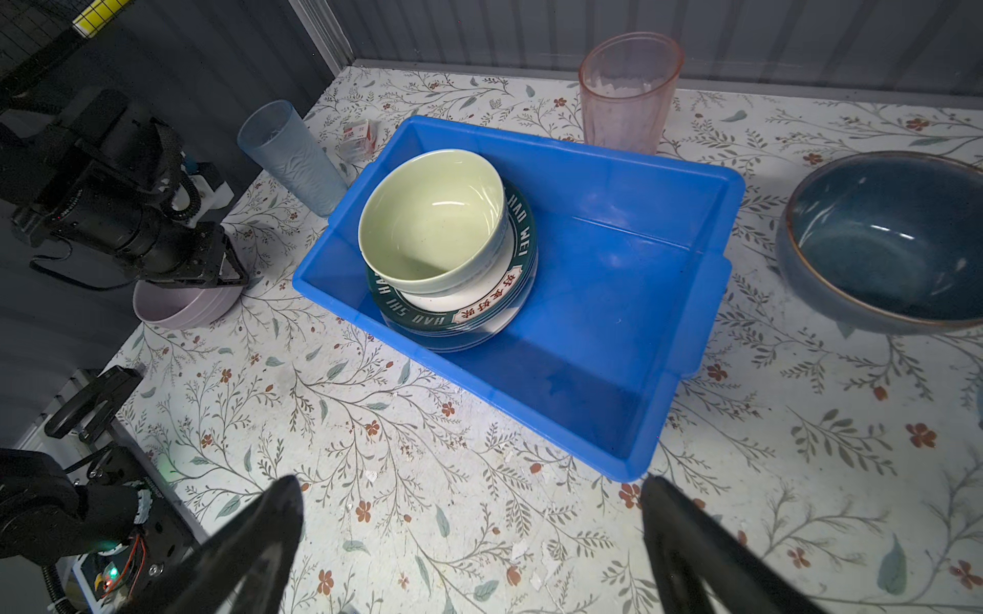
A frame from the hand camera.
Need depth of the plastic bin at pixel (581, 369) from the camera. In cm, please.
33 cm.

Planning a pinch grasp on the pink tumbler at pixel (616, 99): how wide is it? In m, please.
0.08 m.

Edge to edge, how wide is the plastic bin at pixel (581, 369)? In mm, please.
238 mm.

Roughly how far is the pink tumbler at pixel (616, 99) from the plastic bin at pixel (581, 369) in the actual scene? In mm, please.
224 mm.

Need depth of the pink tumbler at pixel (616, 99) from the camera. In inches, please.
11 in.

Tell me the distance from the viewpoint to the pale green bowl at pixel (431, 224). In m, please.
0.41 m.

